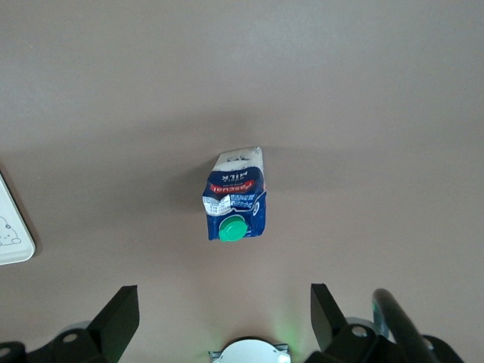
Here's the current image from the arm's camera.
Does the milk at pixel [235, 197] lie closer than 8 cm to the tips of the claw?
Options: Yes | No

No

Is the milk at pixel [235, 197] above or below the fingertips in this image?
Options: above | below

above

